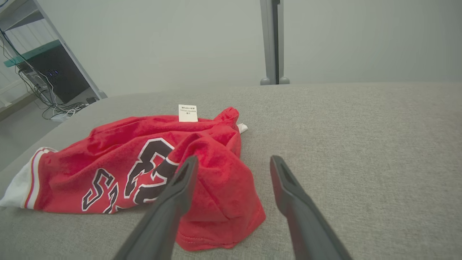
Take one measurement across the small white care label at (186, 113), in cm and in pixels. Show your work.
Real span ~ 2.4 cm
Edges: (178, 113), (196, 113)
Span in the image = 196 - 178 = 18 px
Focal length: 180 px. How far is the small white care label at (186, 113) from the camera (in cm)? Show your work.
Depth = focal length * real span / span in the image = 180 * 2.4 / 18 = 24.0 cm
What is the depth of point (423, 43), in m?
0.46
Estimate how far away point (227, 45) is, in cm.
64.3
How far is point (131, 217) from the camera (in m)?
0.20
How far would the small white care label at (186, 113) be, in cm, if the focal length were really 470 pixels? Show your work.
Depth = focal length * real span / span in the image = 470 * 2.4 / 18 = 62.7 cm
